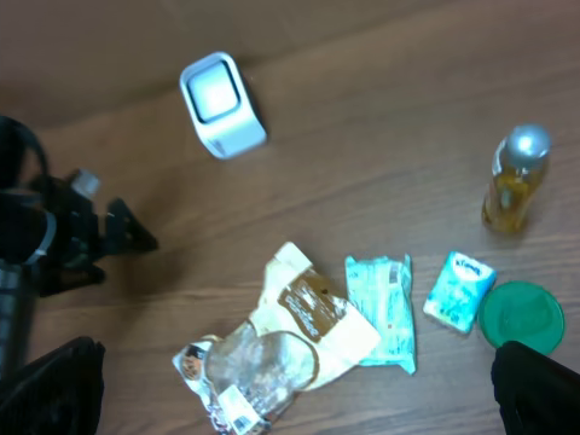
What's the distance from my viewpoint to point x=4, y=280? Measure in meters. 0.605
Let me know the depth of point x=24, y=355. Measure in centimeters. 62.9
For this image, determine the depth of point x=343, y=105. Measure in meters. 0.568
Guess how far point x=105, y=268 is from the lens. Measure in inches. 25.0
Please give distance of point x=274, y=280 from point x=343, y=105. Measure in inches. 10.9
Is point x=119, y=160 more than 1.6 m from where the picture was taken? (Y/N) N
